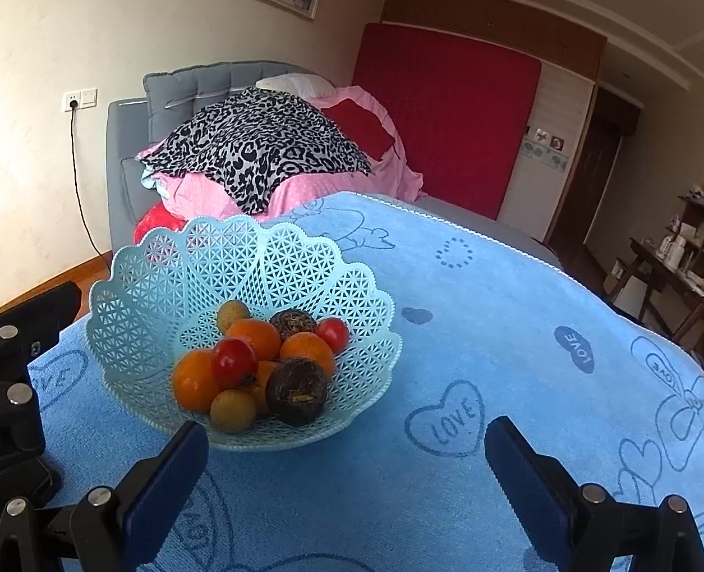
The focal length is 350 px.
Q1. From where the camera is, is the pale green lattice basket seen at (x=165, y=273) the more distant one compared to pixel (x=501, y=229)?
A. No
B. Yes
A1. A

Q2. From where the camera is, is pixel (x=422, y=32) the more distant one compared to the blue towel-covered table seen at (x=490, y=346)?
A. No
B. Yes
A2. B

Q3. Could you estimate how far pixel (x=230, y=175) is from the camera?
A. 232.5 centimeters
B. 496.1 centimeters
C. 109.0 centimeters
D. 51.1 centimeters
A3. C

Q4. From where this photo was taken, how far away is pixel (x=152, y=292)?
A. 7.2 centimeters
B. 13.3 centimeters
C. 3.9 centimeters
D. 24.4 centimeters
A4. D

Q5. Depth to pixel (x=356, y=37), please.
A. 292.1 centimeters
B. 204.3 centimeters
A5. A

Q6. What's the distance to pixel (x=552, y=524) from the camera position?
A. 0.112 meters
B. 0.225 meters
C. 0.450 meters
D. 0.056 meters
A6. D

